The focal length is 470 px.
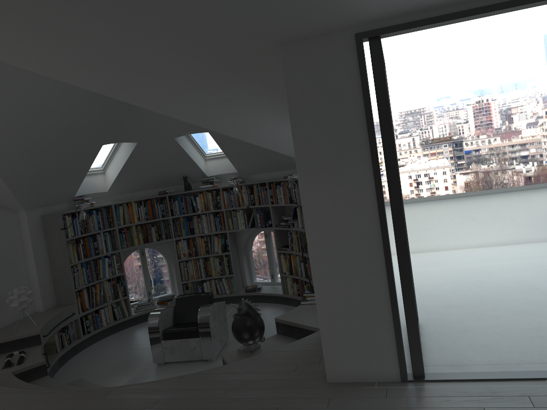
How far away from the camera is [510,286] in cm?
493

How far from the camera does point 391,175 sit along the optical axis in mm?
3210

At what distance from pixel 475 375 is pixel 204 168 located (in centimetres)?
588

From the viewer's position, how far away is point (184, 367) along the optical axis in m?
5.82

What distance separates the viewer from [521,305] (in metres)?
4.38

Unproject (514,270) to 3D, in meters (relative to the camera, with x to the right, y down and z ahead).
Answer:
(2.78, 0.92, 5.47)

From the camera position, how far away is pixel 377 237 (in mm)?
3247

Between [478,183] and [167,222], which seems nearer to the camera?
[167,222]

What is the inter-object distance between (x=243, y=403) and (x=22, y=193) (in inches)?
176

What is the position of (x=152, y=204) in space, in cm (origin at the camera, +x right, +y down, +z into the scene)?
(-206, 24, 806)

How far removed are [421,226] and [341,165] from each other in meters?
4.13

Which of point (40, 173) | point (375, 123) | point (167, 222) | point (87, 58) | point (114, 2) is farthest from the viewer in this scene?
point (375, 123)

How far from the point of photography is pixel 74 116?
5521 millimetres

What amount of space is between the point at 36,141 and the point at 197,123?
2.24 m

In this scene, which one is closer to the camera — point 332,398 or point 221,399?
point 332,398

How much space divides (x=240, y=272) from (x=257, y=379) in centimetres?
482

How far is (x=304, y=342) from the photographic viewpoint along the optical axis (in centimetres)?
425

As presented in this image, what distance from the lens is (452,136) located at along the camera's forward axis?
61.1 feet

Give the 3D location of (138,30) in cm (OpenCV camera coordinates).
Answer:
(-89, -106, 312)

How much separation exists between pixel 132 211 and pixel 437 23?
613cm

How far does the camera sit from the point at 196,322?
6.26 meters

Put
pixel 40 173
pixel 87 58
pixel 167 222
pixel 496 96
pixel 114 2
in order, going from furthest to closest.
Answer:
1. pixel 496 96
2. pixel 167 222
3. pixel 40 173
4. pixel 87 58
5. pixel 114 2

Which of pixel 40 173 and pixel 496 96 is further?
pixel 496 96
